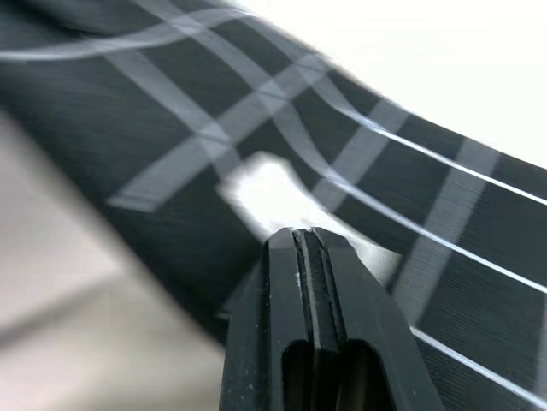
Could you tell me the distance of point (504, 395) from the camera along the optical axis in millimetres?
86

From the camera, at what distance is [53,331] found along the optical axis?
102mm

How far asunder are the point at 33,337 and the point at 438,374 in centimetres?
11.6

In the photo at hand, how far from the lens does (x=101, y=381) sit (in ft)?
0.310

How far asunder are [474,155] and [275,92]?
89 mm

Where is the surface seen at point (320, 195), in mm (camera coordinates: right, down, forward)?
(18, -3, 120)

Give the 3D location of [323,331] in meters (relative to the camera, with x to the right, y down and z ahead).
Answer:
(0.010, 0.023, 0.061)

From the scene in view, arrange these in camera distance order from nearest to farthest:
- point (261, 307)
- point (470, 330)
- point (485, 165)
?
point (261, 307) → point (470, 330) → point (485, 165)

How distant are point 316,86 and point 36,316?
0.442 ft

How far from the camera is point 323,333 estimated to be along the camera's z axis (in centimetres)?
6.0

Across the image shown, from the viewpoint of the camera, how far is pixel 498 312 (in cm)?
10.2

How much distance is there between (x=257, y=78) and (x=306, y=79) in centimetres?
2.4

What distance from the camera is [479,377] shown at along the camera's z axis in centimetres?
8.9

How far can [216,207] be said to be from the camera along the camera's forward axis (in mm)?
103

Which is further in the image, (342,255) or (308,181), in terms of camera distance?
(308,181)

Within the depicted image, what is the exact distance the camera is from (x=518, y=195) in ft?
0.433

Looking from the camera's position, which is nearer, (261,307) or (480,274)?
(261,307)

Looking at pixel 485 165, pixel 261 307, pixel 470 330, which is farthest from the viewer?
pixel 485 165

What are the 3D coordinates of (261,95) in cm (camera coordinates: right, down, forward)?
(-0.3, -4.3, 13.4)

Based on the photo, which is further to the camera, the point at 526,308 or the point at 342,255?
the point at 526,308

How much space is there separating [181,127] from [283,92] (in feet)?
0.159

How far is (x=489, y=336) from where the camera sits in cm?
9.7

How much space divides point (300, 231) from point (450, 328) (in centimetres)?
5.4
